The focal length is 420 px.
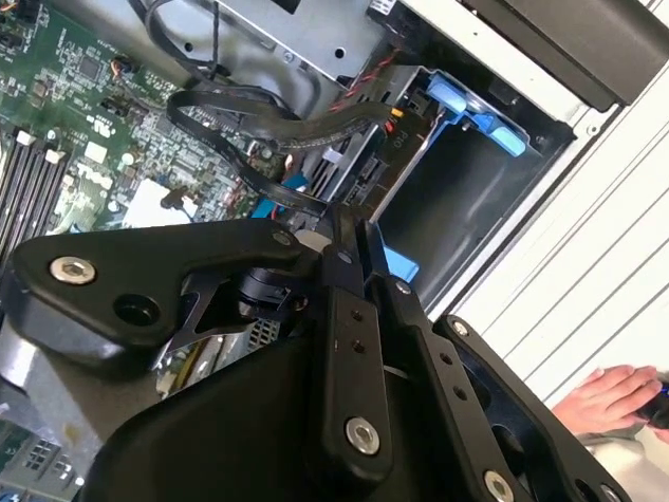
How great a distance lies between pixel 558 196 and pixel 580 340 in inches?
6.34

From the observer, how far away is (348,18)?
0.21m

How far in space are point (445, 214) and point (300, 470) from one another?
20.0 cm

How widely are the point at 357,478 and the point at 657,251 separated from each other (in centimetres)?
42.1

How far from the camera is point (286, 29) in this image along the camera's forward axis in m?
0.21

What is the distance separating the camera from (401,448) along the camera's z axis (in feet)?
0.25

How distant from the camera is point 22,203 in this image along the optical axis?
0.32 meters

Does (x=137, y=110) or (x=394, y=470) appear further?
(x=137, y=110)

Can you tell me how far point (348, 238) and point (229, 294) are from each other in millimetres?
47

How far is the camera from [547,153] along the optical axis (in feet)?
0.59

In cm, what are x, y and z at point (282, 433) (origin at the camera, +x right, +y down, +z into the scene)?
(-0.9, 3.0, 6.9)

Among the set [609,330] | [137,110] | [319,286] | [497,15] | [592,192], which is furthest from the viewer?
[609,330]

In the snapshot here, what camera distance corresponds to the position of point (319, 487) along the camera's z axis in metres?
0.06

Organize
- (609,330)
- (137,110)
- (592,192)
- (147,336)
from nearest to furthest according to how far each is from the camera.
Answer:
(147,336) → (137,110) → (592,192) → (609,330)

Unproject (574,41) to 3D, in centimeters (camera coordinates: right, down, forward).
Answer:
(8.6, -7.5, 14.9)

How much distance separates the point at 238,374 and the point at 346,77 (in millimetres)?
184

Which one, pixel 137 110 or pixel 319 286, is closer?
pixel 319 286

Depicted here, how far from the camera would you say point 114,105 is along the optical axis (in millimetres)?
293

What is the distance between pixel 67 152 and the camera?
30.5cm

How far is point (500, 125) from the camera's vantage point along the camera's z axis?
0.17 metres

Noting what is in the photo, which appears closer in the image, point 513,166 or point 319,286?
point 319,286

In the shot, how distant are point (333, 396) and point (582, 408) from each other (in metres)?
0.66

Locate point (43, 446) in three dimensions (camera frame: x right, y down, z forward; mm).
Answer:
(-232, 156, 330)
